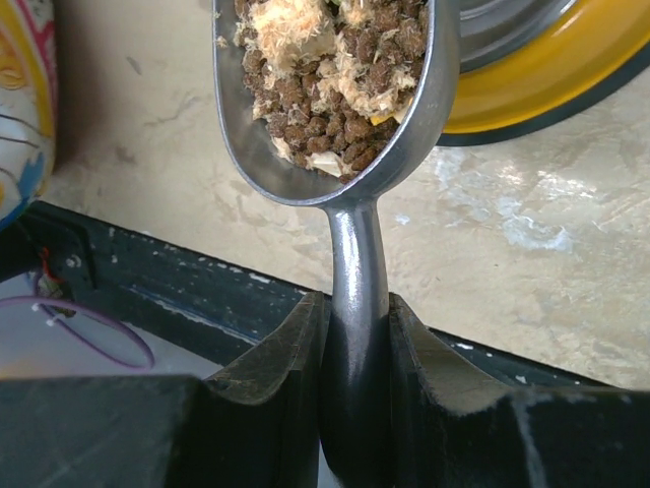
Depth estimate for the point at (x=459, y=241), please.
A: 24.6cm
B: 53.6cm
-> A
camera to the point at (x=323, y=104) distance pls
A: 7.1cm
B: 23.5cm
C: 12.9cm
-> C
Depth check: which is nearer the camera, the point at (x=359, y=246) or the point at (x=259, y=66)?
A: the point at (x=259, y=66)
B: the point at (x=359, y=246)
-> B
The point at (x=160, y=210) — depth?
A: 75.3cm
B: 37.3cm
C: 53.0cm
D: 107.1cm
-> B
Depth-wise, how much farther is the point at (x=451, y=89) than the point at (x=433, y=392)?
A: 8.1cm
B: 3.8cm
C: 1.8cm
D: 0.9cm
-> B
